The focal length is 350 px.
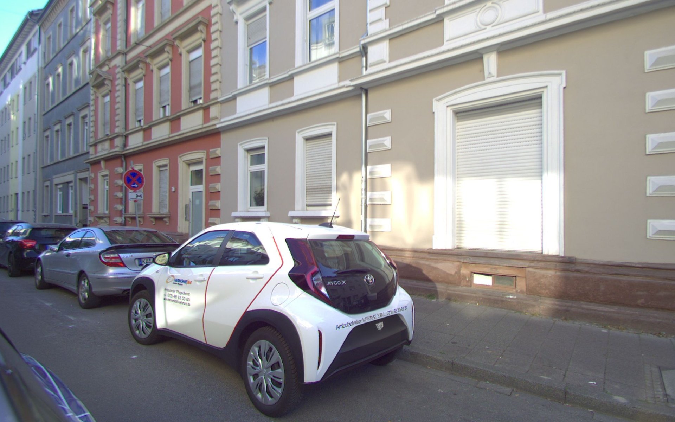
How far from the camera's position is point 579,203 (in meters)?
4.99

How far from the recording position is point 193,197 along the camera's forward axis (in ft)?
40.7

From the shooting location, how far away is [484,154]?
6072mm

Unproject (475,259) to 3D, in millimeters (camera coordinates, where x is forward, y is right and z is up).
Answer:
(5802, 2370, -799)

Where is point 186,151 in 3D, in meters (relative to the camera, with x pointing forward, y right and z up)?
(12.22, -5.08, 1.97)

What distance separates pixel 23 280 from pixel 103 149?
941 cm

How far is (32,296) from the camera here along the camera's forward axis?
7018 mm

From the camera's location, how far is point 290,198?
8.97 meters

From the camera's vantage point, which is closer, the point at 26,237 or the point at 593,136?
the point at 593,136

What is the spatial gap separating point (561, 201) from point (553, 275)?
41.3 inches

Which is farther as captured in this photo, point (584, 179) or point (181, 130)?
point (181, 130)

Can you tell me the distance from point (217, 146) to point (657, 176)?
1033 centimetres

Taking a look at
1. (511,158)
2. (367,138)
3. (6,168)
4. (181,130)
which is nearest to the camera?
(511,158)

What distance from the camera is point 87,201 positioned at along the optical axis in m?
18.3

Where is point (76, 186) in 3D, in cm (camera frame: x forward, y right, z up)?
(1956, -1427, 125)

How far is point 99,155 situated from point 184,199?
763 centimetres

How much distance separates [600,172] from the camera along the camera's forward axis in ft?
15.9

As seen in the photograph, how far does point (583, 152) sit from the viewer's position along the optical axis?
4.99 metres

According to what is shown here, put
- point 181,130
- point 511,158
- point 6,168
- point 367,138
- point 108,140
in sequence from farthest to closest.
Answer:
point 6,168, point 108,140, point 181,130, point 367,138, point 511,158

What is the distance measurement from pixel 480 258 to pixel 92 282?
642cm

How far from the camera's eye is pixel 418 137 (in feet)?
21.5

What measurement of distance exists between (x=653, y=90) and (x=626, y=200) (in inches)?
55.1

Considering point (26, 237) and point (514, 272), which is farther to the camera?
point (26, 237)
